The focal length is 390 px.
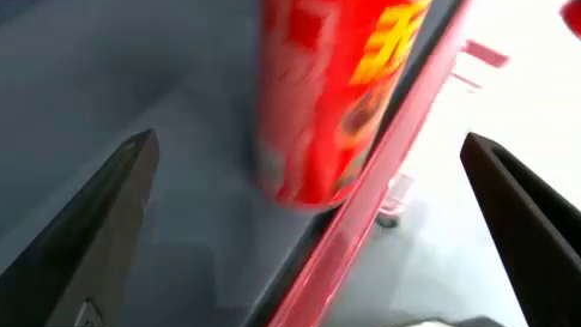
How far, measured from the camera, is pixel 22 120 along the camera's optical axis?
0.858 ft

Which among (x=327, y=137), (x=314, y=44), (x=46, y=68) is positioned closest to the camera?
(x=314, y=44)

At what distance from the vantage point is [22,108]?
0.875 ft

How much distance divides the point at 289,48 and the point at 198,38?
0.19 metres

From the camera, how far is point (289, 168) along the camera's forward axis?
0.21 meters

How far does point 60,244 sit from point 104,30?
286mm

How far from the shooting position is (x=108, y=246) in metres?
0.09

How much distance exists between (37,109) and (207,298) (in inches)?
7.15

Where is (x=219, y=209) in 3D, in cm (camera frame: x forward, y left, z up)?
(23.2, 4.2, -2.7)

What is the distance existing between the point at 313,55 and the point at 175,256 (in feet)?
0.44

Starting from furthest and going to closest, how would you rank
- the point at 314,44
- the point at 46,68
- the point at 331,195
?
the point at 46,68 → the point at 331,195 → the point at 314,44

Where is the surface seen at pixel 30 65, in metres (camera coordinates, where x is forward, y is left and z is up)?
(0.290, 0.195, 0.074)

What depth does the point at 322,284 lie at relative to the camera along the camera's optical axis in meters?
0.23

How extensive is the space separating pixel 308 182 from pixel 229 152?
0.224 feet

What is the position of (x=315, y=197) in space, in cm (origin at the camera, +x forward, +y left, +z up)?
(22.2, -1.4, -1.9)

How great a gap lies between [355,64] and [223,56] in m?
0.18

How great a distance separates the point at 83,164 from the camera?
0.804ft

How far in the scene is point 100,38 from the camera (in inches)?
12.21

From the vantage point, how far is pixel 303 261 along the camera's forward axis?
220 millimetres

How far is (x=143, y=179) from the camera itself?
116mm

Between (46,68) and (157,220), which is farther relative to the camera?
(46,68)

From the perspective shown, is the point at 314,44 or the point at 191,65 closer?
the point at 314,44
